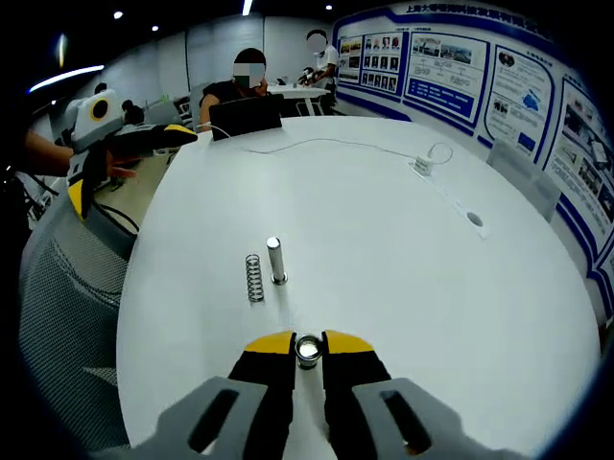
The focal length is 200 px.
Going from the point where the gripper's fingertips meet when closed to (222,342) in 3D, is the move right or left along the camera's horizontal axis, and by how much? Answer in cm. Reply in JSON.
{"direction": "left", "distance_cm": 8.6}

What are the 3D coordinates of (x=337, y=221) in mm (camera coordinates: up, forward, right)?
(21, 274, 36)

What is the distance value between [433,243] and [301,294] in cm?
19.8

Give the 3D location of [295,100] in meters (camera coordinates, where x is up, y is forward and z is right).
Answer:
(1.571, 1.918, -0.180)

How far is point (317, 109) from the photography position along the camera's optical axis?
6.864ft

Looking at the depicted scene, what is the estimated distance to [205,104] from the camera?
77.1 cm

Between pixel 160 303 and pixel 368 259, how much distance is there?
0.25 m

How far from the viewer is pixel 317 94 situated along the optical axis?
1.71m

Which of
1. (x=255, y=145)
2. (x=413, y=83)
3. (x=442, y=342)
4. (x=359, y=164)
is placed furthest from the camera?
(x=413, y=83)

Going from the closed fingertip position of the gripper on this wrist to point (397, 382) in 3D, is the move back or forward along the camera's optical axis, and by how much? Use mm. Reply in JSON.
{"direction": "back", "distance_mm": 75}

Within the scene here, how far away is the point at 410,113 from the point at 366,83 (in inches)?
46.98

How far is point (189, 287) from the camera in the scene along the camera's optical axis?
0.19 metres

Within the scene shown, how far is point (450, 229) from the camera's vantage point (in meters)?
0.27

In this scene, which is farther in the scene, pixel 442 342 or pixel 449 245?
pixel 449 245

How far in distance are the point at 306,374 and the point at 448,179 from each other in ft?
1.65

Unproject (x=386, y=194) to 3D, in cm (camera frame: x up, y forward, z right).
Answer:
(7.5, 32.8, 13.1)

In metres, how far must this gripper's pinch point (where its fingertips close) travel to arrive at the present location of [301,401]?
0.07

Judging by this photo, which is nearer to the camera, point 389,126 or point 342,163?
point 342,163

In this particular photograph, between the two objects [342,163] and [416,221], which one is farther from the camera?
[342,163]

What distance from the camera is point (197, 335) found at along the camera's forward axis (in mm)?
156

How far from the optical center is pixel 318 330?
17.1 cm

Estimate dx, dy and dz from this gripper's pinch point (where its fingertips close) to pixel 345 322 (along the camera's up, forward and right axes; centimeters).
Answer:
(-1.9, 5.1, 2.9)

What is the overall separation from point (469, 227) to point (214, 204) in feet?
1.45

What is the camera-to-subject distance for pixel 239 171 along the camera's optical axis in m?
0.37

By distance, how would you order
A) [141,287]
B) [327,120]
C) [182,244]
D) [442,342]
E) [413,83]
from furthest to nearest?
[413,83] → [327,120] → [182,244] → [141,287] → [442,342]

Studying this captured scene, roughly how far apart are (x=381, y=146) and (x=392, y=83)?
272.5cm

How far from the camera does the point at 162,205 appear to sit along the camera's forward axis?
0.971 ft
